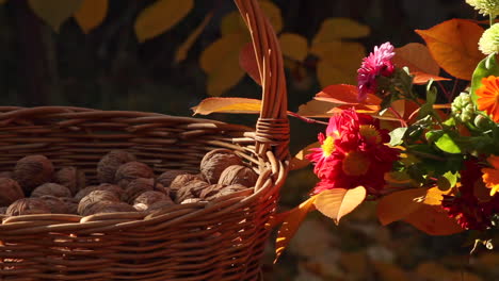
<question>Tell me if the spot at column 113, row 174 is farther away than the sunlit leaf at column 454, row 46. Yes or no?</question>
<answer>Yes.</answer>
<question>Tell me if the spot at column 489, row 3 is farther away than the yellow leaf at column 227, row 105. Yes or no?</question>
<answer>No.</answer>
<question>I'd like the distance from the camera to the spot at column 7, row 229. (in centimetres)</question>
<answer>It's roughly 81.9 cm from the lens.</answer>
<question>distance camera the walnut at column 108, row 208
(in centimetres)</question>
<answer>Close to 90.3 cm.</answer>
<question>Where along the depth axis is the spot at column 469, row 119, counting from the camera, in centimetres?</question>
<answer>82.2 cm or so.</answer>
